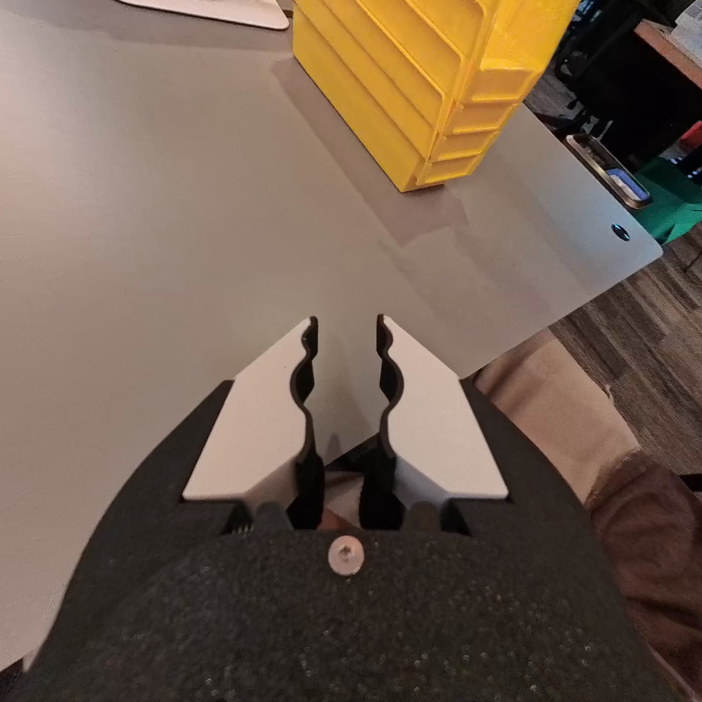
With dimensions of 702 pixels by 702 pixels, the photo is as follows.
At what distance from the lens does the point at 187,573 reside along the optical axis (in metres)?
0.047

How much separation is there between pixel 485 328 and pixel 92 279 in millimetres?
328

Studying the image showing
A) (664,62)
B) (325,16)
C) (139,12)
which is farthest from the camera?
(664,62)

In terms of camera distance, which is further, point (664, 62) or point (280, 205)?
point (664, 62)

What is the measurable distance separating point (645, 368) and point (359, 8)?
179.4 cm

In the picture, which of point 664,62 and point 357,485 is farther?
point 664,62

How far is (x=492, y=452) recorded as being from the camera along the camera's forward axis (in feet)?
0.236

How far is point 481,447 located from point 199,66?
1.572ft

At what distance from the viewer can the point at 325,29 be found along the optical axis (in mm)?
326

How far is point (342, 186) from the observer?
1.051 ft

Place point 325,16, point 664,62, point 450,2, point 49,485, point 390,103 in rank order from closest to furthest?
point 49,485
point 450,2
point 390,103
point 325,16
point 664,62

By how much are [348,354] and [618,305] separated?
1892 millimetres

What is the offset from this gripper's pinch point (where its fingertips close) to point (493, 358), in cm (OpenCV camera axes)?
(13.6, 2.2, 12.9)

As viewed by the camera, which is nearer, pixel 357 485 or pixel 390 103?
pixel 357 485

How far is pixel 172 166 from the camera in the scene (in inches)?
10.43

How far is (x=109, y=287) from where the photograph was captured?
206 millimetres

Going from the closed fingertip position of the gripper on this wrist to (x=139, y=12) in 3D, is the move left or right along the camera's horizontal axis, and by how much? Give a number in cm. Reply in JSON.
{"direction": "left", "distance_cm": 24.5}

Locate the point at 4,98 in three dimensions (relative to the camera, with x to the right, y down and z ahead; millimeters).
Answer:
(-286, -208, 243)

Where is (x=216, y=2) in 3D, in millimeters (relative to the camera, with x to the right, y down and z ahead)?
(-179, -464, 392)

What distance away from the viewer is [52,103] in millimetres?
255

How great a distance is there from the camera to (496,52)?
0.928 ft

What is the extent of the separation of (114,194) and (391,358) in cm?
27.4

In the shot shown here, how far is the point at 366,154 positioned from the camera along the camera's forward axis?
1.169 ft

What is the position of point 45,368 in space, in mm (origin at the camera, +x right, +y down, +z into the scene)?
(-183, 10, 176)

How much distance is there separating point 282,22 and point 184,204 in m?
0.386

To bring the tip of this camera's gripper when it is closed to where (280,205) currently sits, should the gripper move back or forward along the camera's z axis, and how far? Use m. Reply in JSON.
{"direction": "forward", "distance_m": 0.130}

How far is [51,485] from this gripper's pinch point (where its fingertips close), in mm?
180
